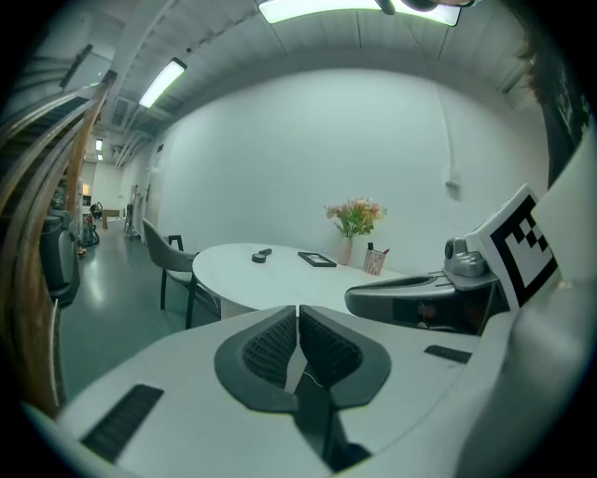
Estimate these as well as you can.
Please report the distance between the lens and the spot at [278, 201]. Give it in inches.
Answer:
Around 35.6 inches.
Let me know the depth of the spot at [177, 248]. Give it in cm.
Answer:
Approximately 103.4 centimeters.
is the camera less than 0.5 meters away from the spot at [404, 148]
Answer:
no
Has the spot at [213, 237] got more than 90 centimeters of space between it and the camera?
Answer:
yes
